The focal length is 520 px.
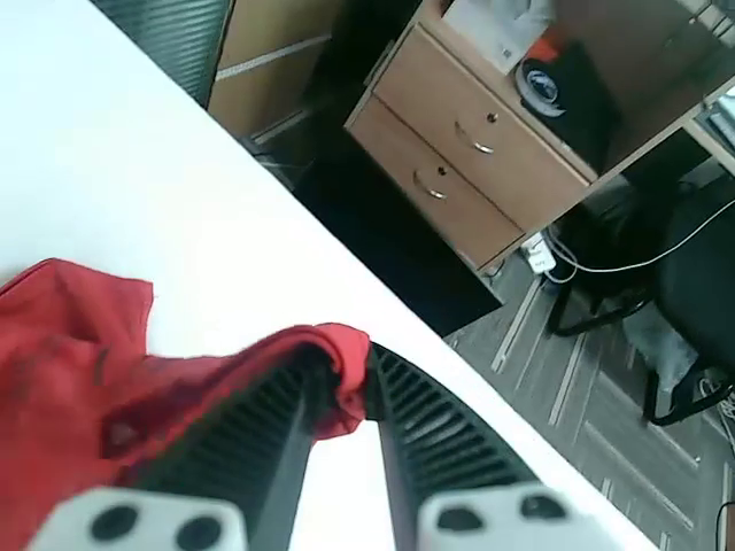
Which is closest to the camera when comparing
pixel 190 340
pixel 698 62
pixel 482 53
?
pixel 190 340

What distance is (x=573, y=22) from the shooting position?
4.178 feet

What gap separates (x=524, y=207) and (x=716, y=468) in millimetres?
1119

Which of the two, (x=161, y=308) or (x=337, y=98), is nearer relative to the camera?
(x=161, y=308)

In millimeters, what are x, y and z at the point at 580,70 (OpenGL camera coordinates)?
(518, 527, -1334)

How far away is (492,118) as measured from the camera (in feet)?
4.070

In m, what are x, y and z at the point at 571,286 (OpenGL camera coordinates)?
(0.649, -0.035, -1.747)

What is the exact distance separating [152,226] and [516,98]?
3.371ft

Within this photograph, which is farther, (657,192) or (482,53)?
(657,192)

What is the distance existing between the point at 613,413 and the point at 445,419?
5.382 feet

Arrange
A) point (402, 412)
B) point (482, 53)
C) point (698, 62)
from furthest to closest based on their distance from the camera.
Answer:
point (482, 53)
point (698, 62)
point (402, 412)

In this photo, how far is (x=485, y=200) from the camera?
1.364 meters

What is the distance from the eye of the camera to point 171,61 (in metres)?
1.161

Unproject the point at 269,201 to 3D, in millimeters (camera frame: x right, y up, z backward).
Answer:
(-104, 71, -491)

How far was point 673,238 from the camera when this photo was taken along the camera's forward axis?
1458 mm

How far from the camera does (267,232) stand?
47.0 centimetres

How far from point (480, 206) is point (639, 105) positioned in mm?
449

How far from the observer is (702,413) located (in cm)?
177.5

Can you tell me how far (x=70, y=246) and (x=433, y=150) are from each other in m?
1.102

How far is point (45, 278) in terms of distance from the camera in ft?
1.137

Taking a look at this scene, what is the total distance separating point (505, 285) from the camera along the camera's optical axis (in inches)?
63.22

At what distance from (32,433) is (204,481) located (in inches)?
10.97

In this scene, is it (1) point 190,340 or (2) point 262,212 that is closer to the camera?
(1) point 190,340
